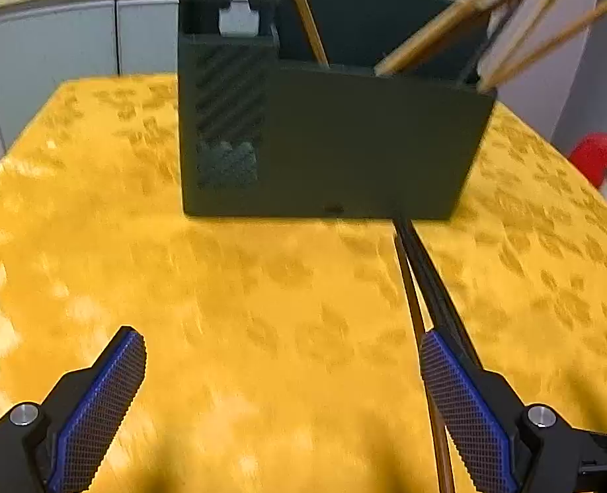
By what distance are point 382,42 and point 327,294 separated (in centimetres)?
17.0

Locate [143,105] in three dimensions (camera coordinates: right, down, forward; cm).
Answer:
(-17.4, -15.3, 40.1)

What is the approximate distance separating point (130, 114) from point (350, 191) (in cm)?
25.7

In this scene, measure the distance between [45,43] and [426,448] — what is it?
1.017 metres

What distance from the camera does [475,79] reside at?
10.40 inches

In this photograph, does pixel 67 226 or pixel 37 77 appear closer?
pixel 67 226

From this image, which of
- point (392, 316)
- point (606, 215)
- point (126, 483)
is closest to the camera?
point (126, 483)

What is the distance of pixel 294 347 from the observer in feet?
0.694

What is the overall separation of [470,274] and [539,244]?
98 mm

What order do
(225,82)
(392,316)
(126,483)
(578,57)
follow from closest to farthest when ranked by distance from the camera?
(126,483) → (225,82) → (392,316) → (578,57)

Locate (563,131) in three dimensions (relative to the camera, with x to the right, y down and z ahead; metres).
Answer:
(1.496, -0.634, 1.924)

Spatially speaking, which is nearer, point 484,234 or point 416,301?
point 416,301

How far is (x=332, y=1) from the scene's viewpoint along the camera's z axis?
223mm

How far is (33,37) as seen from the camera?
0.697 m

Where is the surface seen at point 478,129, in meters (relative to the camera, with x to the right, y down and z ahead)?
(0.122, -0.079, 0.255)

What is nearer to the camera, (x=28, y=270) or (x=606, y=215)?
(x=28, y=270)

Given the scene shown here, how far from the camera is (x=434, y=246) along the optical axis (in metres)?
0.289

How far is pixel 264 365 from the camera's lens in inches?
7.92

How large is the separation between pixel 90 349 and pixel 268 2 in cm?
20.5

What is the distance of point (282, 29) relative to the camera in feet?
0.758

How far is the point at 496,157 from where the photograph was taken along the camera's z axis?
1.381ft

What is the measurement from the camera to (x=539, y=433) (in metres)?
0.069
